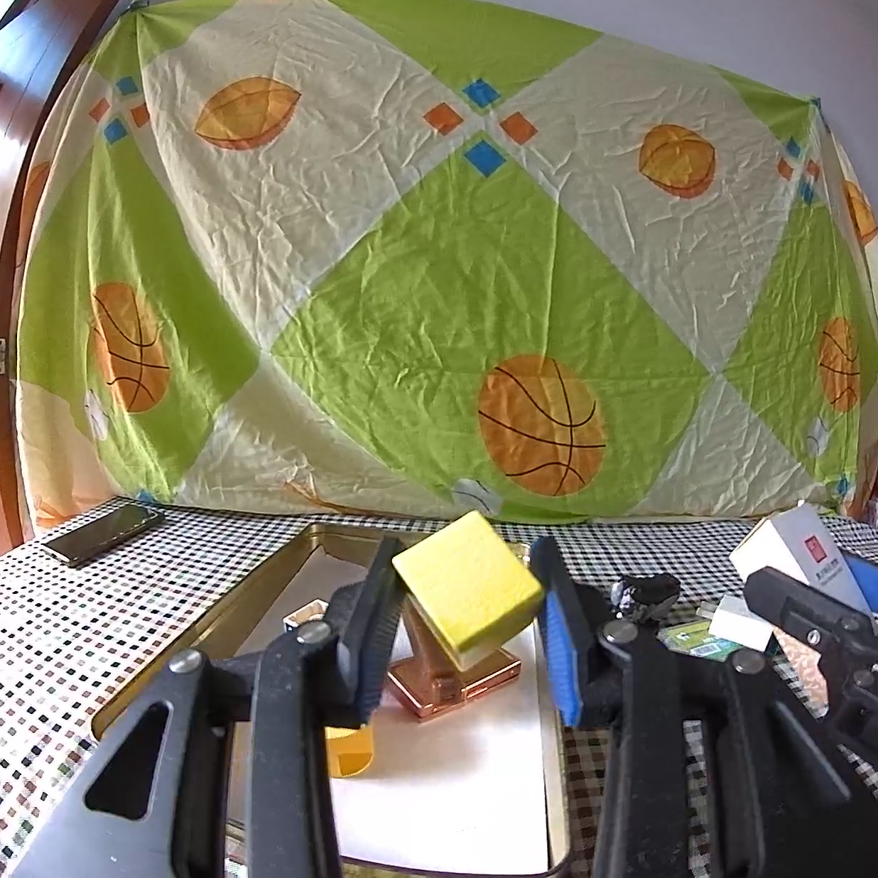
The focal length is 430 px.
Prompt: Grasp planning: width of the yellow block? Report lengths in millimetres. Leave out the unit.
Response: 27

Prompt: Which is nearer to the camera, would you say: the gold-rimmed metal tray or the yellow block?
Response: yellow block

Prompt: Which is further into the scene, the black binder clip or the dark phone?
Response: dark phone

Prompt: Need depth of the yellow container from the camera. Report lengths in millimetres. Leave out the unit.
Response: 160

